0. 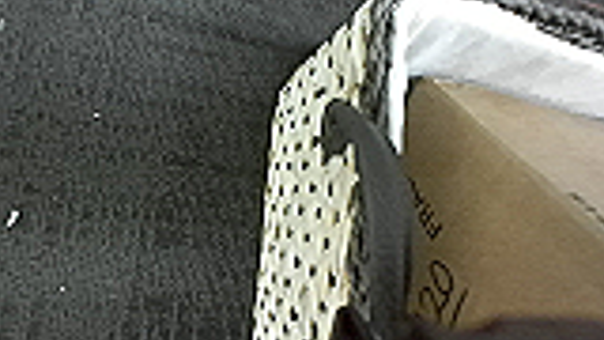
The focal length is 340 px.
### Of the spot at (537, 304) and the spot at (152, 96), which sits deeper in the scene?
the spot at (152, 96)

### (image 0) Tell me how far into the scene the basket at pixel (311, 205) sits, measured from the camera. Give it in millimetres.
about 207 millimetres

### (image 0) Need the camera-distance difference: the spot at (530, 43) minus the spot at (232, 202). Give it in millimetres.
about -101 millimetres

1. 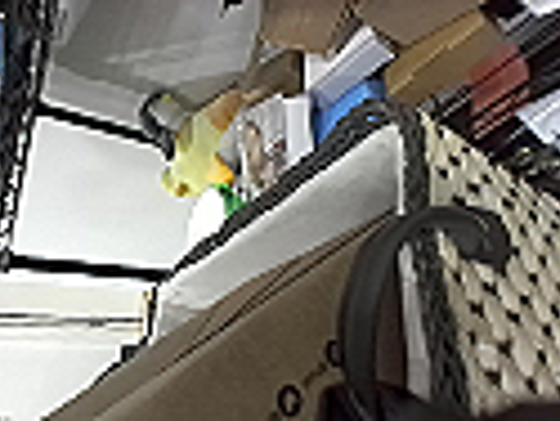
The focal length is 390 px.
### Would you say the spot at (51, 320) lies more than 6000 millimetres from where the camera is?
no

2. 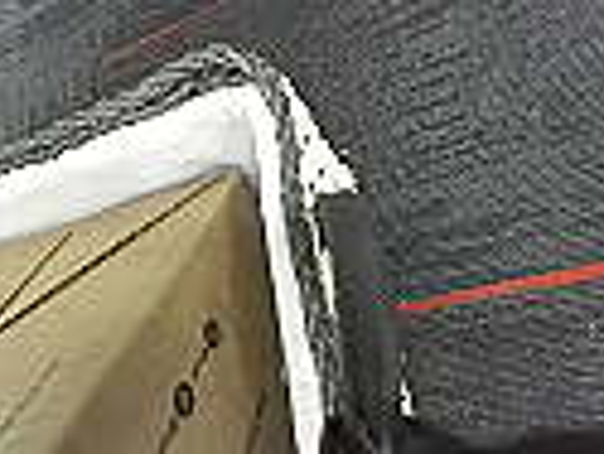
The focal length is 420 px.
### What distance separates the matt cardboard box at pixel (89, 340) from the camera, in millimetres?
about 141 millimetres

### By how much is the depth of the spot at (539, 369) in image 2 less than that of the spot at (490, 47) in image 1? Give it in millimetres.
160 millimetres

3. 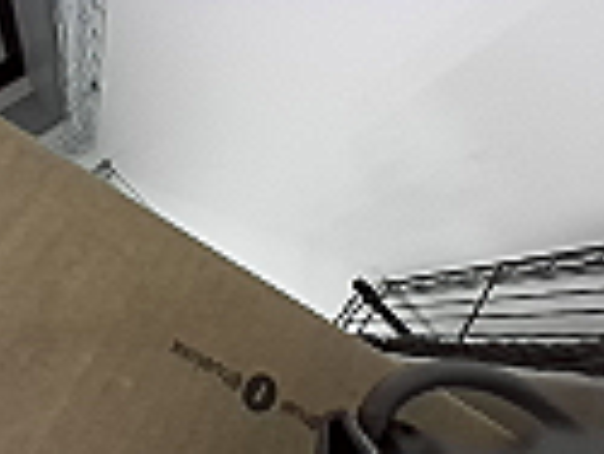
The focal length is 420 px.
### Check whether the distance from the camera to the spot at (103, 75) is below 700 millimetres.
no

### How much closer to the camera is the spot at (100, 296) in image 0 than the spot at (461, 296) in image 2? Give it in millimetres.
39 millimetres

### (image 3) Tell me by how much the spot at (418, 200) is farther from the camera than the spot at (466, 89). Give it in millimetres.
about 163 millimetres

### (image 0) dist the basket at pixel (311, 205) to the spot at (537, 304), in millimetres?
about 119 millimetres

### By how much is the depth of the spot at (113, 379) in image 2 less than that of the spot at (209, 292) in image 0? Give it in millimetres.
159 millimetres

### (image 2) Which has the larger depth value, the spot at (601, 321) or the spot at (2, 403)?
the spot at (601, 321)

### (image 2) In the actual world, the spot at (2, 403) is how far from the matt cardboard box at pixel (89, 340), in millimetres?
about 29 millimetres

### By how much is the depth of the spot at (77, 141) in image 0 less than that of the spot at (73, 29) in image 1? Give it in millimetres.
474 millimetres

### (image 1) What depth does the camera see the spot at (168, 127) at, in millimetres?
about 857 millimetres

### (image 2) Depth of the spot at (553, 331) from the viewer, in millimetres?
about 270 millimetres

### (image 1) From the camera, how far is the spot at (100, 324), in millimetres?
about 2883 millimetres

